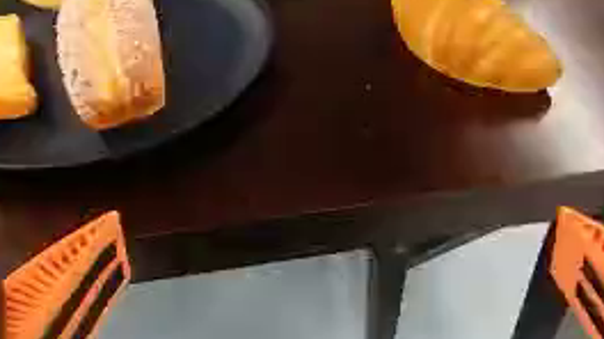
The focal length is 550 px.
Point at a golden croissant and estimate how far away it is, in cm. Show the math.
Pixel: (481, 40)
Edge pixels: (394, 25), (555, 49)
Size in pixels = sqrt((555 - 394)**2 + (49 - 25)**2) = 163 px
Physical size ~ 11.2 cm
Distance from the camera = focal length * physical size / size in pixels = 550 * 11.2 / 163 = 37.8 cm
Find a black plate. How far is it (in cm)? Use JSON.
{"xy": [216, 81], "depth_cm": 36.3}
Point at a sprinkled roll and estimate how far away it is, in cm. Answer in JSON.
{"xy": [110, 53], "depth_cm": 32.0}
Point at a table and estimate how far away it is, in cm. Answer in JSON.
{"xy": [342, 154], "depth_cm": 33.3}
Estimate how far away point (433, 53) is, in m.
0.378
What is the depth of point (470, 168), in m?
0.322
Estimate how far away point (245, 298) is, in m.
0.981
